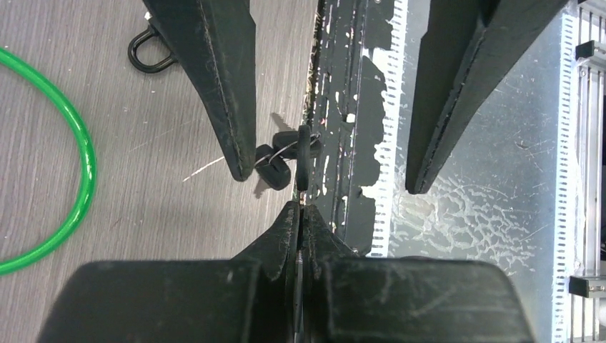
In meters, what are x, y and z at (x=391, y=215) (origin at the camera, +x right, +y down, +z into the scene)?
(0.121, 0.057, 0.419)

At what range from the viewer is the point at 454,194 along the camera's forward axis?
18.00 inches

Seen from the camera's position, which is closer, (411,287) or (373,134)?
(411,287)

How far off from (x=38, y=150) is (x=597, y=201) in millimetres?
852

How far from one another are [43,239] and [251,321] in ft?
1.155

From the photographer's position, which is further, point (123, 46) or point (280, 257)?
point (123, 46)

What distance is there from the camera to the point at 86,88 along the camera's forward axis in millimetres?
311

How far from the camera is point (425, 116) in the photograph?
0.106 m

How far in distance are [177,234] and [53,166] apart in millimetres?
135

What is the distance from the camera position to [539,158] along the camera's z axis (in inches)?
20.59

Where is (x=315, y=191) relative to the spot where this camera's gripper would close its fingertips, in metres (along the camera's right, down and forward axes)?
(0.018, 0.005, 0.239)

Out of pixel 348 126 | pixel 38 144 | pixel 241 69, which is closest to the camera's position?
pixel 241 69

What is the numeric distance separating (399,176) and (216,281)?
0.419 metres

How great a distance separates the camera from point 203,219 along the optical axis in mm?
343

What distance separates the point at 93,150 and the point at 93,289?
331mm

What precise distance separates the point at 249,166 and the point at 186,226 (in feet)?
0.824

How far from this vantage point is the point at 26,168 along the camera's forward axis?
292mm

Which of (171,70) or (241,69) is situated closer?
(241,69)

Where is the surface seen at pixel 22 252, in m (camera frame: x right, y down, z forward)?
(-0.263, 0.074, 0.287)

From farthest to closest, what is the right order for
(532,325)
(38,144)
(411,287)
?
(532,325) > (38,144) > (411,287)

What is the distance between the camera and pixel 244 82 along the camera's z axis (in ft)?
0.350

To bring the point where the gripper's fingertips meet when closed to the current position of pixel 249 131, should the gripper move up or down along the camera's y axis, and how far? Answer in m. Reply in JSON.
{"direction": "up", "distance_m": 0.033}

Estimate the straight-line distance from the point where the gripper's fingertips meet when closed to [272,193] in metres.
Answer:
0.224

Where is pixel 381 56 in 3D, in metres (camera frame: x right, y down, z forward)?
(0.109, -0.162, 0.428)

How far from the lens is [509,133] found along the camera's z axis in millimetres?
502

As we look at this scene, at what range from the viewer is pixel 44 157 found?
0.297m

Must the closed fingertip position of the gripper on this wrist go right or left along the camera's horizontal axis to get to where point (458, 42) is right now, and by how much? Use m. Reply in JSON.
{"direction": "right", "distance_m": 0.044}
